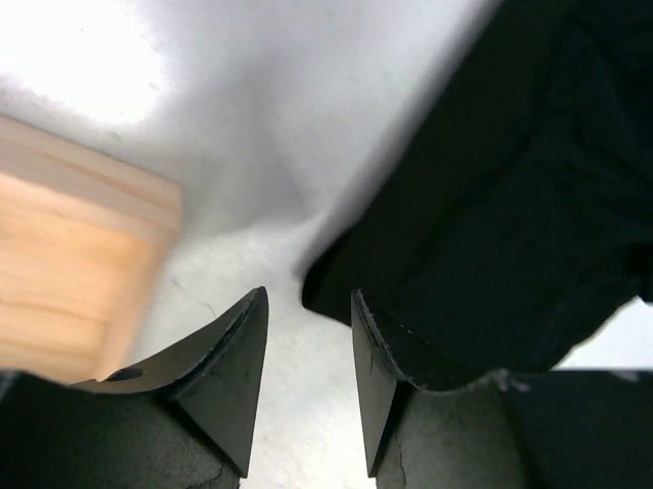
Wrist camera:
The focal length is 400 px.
how far is the black fabric at x=504, y=239 off the gripper centerline, left or right?
1) left 10.5 cm 2) right 10.5 cm
2)
Along the gripper's forward direction, how far do the fingertips have left to the black fabric at x=504, y=239?
1) 3.3 cm 2) 6.6 cm 3) 1.6 cm 4) 13.3 cm
2)
